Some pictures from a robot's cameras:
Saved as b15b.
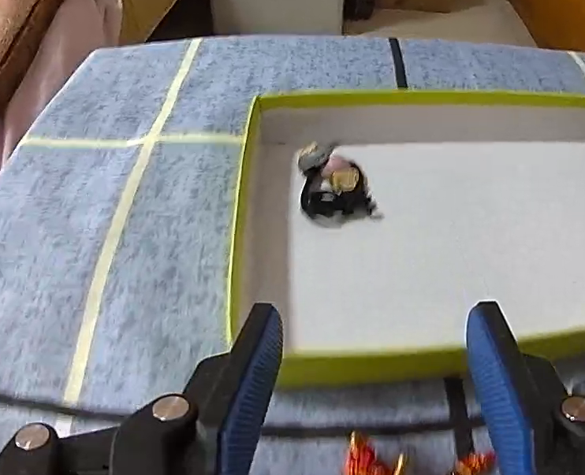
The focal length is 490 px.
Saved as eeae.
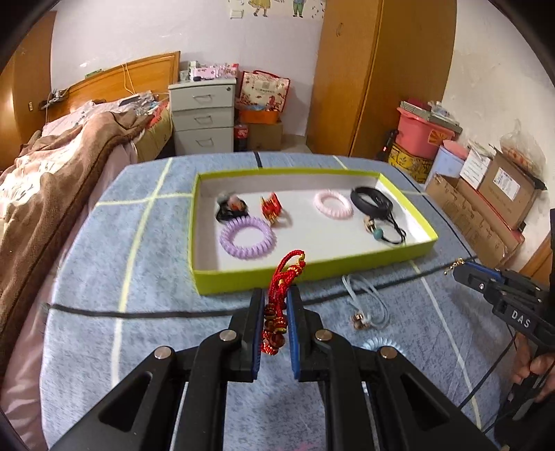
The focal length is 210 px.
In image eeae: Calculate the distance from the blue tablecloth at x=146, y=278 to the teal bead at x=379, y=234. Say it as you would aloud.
Twenty-five centimetres.
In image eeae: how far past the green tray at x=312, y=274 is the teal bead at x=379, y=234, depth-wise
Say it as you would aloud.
Five centimetres.
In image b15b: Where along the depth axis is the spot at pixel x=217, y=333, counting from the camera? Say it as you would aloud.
Twenty centimetres.
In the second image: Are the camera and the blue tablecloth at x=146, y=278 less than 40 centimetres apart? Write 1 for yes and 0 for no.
1
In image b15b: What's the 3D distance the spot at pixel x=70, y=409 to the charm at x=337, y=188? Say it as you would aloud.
Sixteen centimetres.
